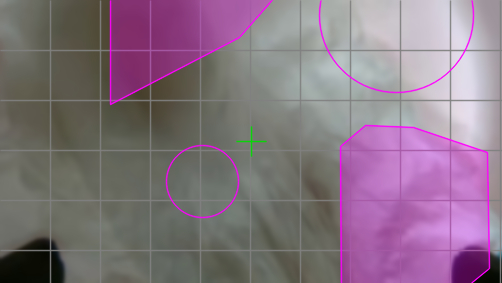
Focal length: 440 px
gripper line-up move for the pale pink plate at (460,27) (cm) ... right: 7.1 / up: 3.1
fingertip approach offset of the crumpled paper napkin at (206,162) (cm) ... 4.9
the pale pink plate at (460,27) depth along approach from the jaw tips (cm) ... 7.9
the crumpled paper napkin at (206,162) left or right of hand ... left
